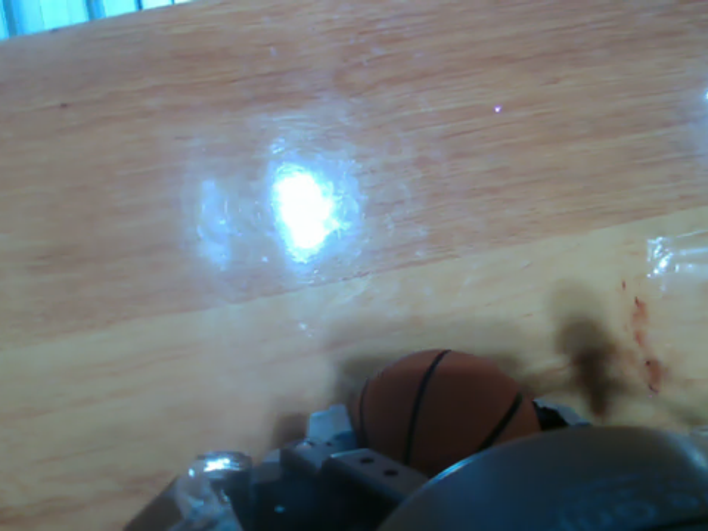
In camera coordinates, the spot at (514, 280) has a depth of 363mm.
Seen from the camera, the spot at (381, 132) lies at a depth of 361mm.
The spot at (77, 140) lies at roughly 353mm from the camera.
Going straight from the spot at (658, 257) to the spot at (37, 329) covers 334mm.
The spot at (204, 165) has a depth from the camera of 356mm.
